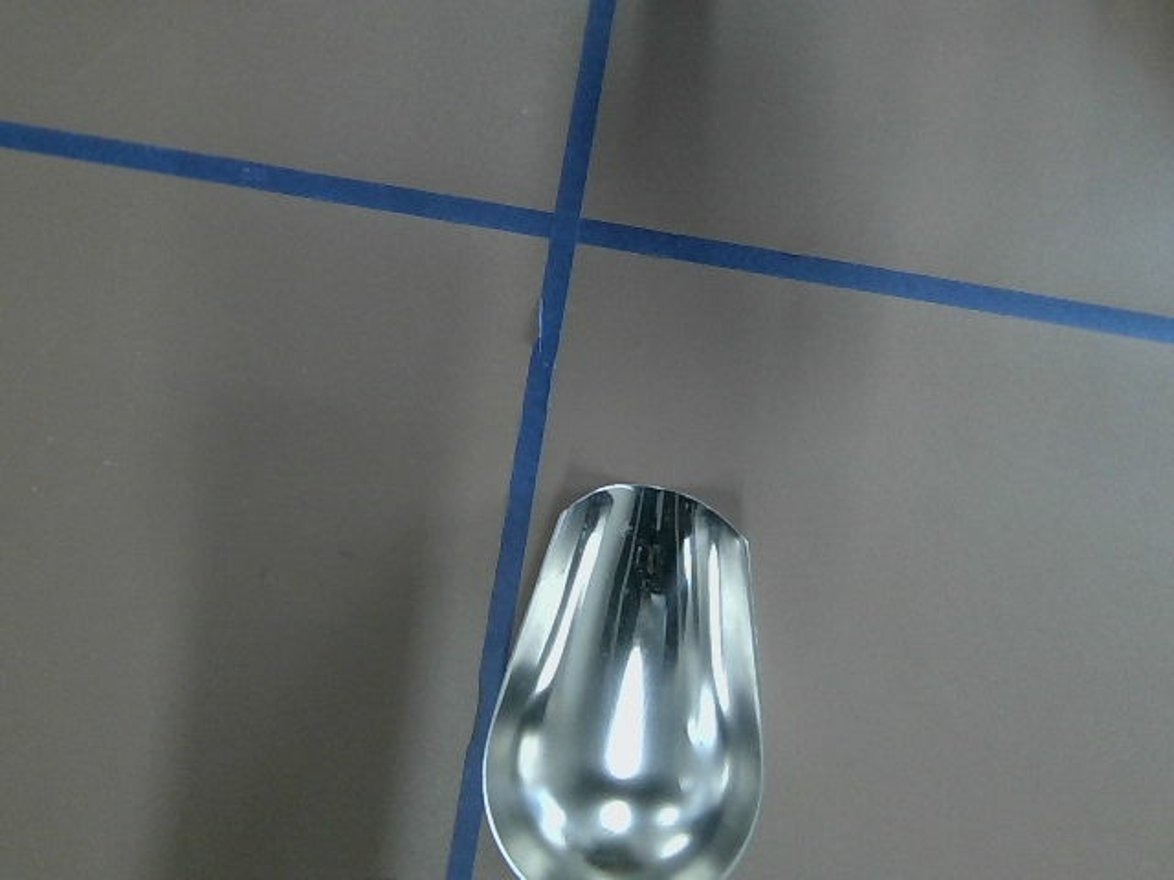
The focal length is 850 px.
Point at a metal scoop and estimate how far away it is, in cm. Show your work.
Position in the image: (631, 715)
Endpoints: (503, 682), (758, 682)
Size in the image = 758 − 503 = 255 px
True size ≈ 9.3 cm
Distance = focal length × true size ÷ size in the image = 850 × 9.3 ÷ 255 = 31.0 cm
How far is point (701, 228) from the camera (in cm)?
33.0
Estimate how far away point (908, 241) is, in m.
0.333
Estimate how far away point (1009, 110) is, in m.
0.334
